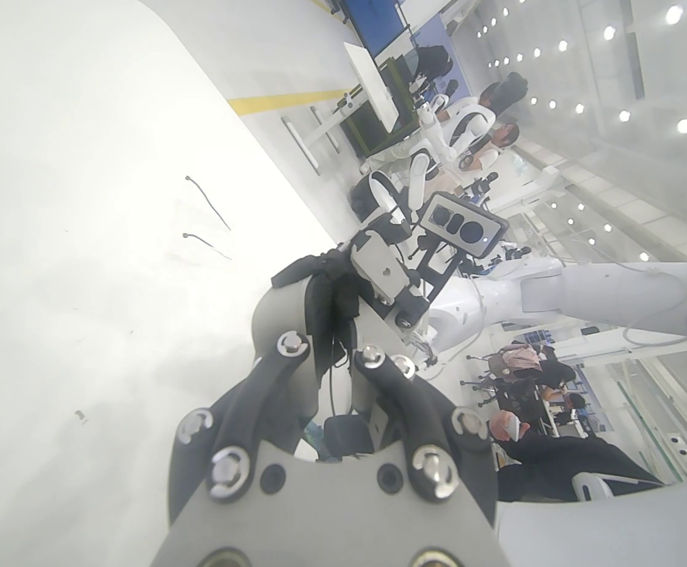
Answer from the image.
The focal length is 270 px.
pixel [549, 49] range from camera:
4.85 m.
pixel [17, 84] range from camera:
0.27 m.
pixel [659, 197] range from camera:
4.18 m.
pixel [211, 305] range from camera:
0.35 m.
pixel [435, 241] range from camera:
0.25 m.
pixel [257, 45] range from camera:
2.16 m.
